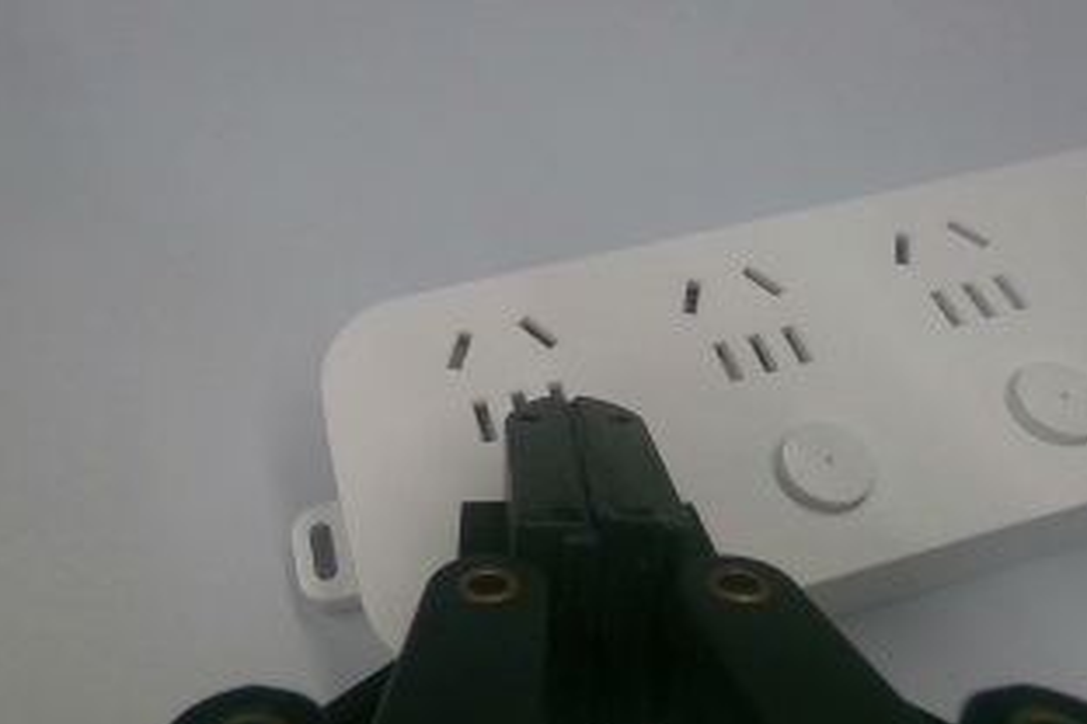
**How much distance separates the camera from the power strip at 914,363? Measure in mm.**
Approx. 127 mm

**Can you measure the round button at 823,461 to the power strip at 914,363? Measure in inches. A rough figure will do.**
Approx. 1 in

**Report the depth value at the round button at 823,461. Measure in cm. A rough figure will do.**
Approx. 12 cm

